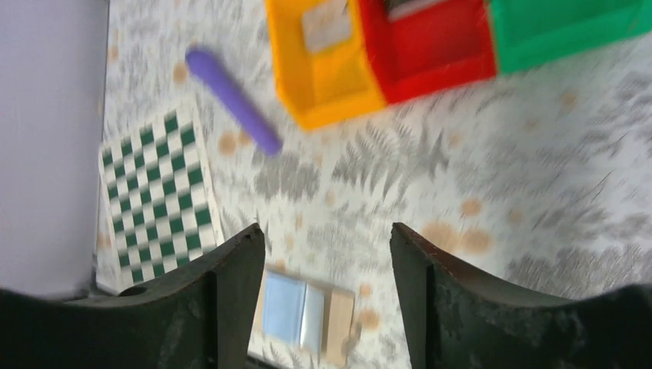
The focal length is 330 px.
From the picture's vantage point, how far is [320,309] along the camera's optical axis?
0.465m

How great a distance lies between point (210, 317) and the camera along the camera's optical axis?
84 mm

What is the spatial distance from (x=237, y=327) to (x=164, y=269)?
0.605 meters

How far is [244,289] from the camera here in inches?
4.56

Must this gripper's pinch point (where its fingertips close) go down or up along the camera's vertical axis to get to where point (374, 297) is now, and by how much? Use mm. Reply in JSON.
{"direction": "down", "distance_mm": 124}

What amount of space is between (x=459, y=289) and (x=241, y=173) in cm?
49.6

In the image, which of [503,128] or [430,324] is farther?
[503,128]

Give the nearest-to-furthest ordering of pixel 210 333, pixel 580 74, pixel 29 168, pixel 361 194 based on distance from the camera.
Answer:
pixel 210 333, pixel 580 74, pixel 361 194, pixel 29 168

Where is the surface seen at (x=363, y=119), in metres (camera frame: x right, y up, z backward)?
(0.045, 0.091, -0.440)

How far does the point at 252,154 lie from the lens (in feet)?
1.732

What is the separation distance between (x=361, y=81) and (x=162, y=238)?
47.5cm

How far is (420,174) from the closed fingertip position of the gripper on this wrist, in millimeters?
281

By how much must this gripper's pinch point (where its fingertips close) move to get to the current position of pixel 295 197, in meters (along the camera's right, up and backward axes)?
(-0.049, 0.005, -0.341)

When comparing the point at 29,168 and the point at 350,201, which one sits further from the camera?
the point at 29,168

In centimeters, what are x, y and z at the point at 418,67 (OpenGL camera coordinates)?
(10.8, 14.6, -40.0)

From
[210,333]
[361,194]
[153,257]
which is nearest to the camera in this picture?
[210,333]

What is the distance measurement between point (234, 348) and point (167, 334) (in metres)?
0.049

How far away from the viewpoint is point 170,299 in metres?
0.067

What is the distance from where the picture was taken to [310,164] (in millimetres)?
478

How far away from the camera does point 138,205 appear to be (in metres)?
0.666

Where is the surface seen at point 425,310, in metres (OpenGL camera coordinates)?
(0.028, -0.036, -0.098)

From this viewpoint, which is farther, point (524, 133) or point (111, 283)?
point (111, 283)

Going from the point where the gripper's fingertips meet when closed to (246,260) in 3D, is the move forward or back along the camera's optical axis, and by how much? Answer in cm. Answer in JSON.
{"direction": "back", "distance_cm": 3.0}

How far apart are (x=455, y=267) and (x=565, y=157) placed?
1.057 ft

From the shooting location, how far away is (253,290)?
128 mm

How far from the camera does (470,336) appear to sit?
66 mm

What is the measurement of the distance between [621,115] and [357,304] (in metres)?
0.355
